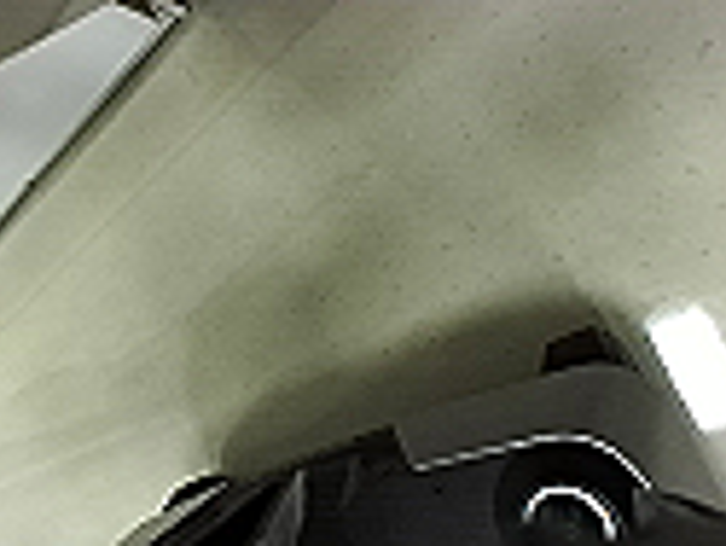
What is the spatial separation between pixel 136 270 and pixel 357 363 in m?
0.442

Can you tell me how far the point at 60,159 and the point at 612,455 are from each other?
3.337ft

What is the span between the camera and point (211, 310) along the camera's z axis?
2.775 ft

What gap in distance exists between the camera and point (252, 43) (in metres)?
0.778

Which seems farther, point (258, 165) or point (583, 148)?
point (258, 165)

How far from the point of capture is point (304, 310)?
76.6 cm

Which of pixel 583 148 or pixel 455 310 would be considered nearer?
pixel 583 148

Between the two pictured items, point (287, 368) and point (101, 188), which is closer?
point (287, 368)

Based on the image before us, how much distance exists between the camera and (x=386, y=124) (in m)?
0.693

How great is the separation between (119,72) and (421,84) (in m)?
0.490

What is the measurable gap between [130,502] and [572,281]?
855 millimetres

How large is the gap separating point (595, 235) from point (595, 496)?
345mm

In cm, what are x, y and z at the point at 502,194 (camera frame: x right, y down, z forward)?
(17.0, -9.6, 63.1)

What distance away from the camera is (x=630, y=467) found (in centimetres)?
31.6

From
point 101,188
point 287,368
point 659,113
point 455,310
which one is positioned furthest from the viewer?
point 101,188

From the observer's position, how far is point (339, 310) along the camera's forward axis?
74.0cm

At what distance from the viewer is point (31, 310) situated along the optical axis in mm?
1063

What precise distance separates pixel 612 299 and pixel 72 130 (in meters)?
0.875

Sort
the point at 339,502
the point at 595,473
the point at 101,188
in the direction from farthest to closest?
the point at 101,188
the point at 339,502
the point at 595,473

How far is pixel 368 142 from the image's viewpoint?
0.706 metres

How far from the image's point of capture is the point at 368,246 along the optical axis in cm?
71.5

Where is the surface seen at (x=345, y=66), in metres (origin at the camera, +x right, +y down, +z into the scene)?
(-0.023, -0.281, 0.715)

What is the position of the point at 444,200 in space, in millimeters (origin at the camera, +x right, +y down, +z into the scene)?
(104, -93, 664)
